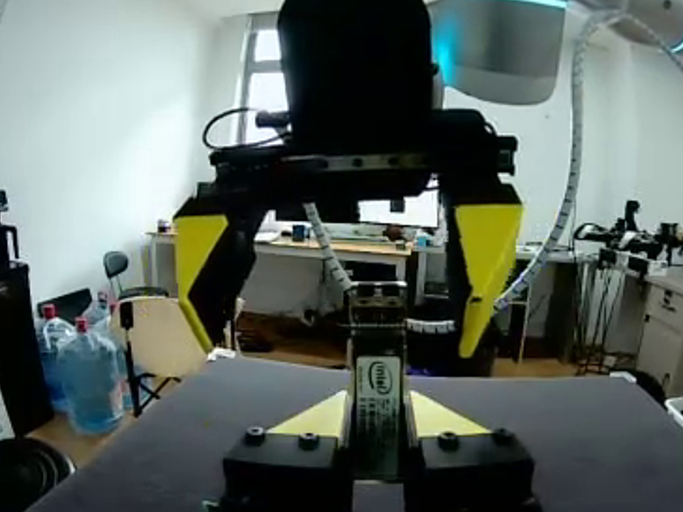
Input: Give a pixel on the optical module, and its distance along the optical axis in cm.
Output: (378, 392), 11 cm
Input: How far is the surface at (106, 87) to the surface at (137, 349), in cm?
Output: 175 cm or so.
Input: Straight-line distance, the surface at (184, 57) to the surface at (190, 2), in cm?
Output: Roughly 49 cm.
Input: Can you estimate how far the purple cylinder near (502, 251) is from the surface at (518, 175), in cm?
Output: I can't spot any purple cylinder.
